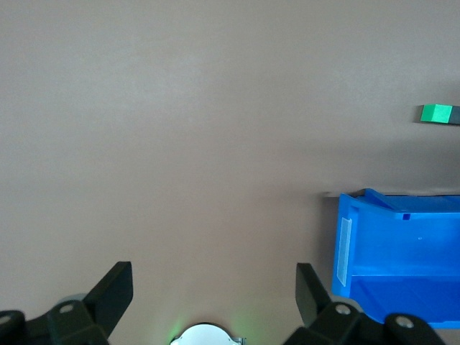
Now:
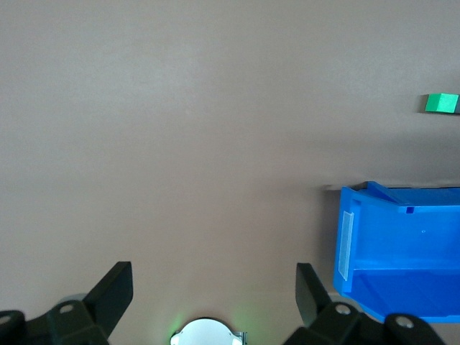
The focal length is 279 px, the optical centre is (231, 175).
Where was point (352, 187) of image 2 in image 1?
[350, 194]
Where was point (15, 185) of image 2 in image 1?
[19, 189]
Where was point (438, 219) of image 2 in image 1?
[434, 226]
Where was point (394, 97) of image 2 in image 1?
[391, 107]
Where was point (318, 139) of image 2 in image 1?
[317, 147]
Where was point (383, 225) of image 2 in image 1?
[380, 232]
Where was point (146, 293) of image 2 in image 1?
[146, 298]
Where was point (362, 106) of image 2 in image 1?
[360, 116]
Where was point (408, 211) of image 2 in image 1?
[404, 218]
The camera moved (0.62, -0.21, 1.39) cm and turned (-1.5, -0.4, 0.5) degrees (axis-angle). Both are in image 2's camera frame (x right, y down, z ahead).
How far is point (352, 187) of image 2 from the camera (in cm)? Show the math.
Same point in image 1: (350, 194)
Lens distortion: small
With the camera's turn undone = (350, 194) rotated by (1.5, 0.4, -0.5) degrees = (352, 186)
Shift in y = 186 - 187 = -1 px, too small to triangulate
Depth ≈ 62.3 cm
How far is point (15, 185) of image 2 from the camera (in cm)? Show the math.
Same point in image 1: (19, 189)
Lens distortion: small
With the camera's turn undone = (19, 189) rotated by (1.5, 0.4, -0.5) degrees = (22, 183)
Shift in x = 22 - 15 = 7 px, too small to triangulate
Depth ≈ 64.5 cm
